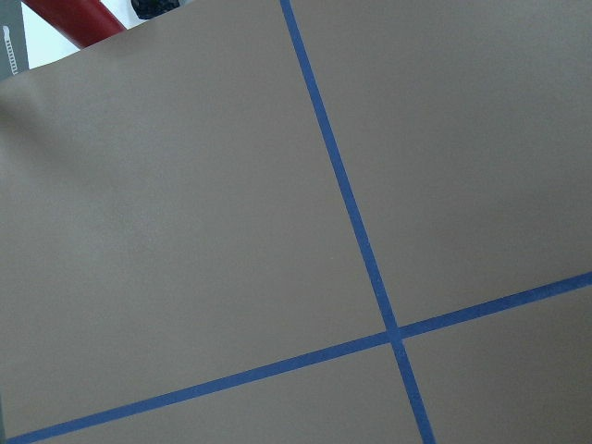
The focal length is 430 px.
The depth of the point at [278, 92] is 17.1 in.
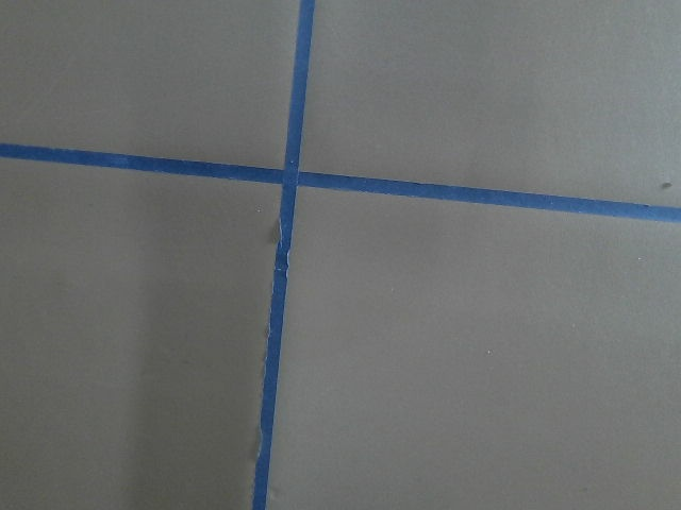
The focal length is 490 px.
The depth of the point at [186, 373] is 14.0 in.
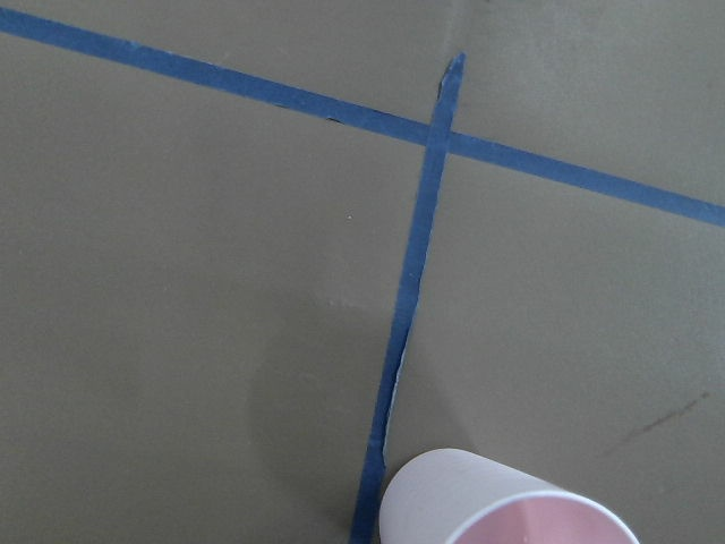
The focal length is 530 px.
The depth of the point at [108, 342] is 8.2 in.
